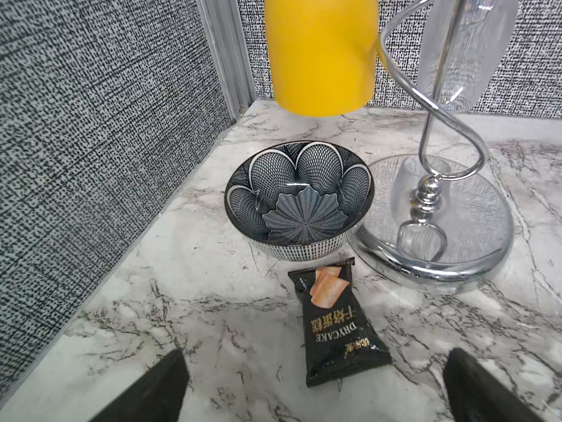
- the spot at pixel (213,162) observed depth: 334 millimeters
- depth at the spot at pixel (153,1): 312 millimeters
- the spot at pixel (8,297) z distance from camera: 236 millimeters
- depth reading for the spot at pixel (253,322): 195 millimeters
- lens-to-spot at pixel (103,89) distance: 279 millimeters
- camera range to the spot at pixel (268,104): 419 millimeters
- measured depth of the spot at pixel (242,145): 353 millimeters
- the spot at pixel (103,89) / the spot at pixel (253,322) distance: 257 millimeters
